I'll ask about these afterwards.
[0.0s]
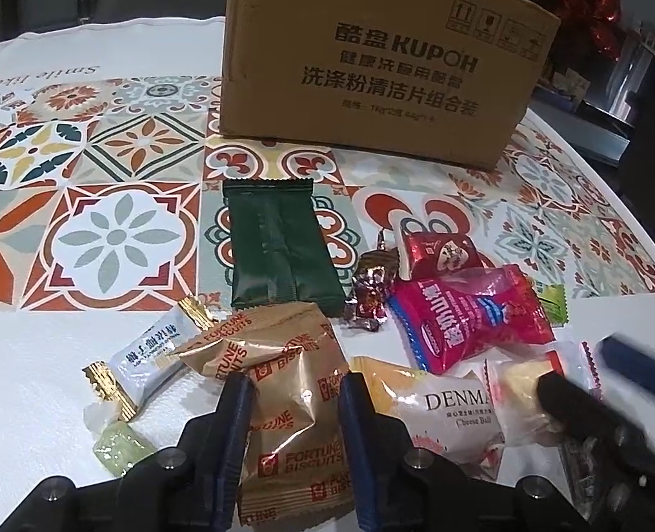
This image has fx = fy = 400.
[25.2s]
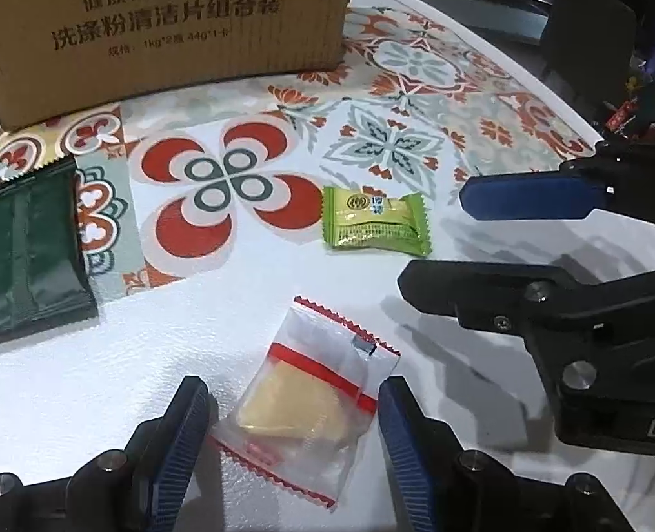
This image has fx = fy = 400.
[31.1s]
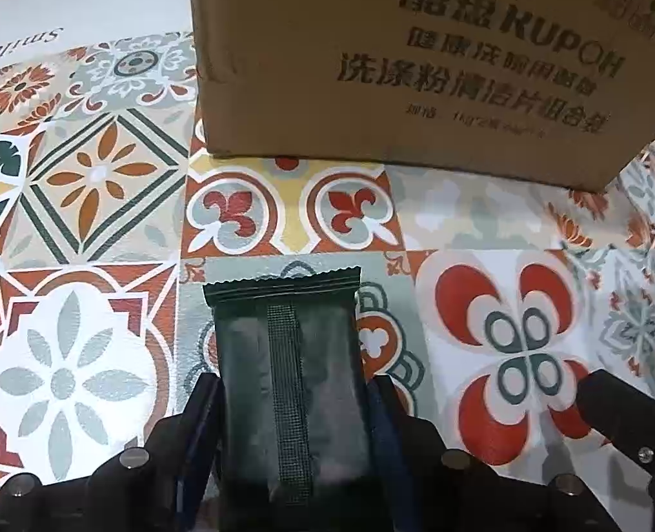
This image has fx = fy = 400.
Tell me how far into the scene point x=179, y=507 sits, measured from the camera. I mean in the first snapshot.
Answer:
I'd say 6.2cm.
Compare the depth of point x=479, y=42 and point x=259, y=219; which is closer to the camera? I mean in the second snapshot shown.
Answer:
That's point x=259, y=219.
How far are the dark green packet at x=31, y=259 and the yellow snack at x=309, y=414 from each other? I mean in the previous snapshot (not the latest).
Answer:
About 12.6cm, straight-line.
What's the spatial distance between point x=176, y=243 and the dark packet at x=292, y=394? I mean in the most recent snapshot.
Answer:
I get 7.8cm.
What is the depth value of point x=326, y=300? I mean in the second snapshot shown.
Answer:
15.0cm.
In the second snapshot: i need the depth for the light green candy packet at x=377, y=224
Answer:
Depth: 16.1cm.
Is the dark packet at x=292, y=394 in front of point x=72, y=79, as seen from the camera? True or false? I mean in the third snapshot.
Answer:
true
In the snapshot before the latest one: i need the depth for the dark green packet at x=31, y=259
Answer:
Approximately 12.9cm.
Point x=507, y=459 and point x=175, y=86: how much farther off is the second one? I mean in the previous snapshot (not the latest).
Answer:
Estimated 9.8cm.
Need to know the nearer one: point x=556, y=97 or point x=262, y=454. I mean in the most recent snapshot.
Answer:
I'd say point x=262, y=454.
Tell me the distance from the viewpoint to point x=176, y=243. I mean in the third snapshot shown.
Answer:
The camera is 15.1cm from point x=176, y=243.
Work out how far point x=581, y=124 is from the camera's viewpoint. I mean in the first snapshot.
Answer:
I'd estimate 217.4cm.
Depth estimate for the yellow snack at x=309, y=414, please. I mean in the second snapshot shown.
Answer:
It's about 11.6cm away.
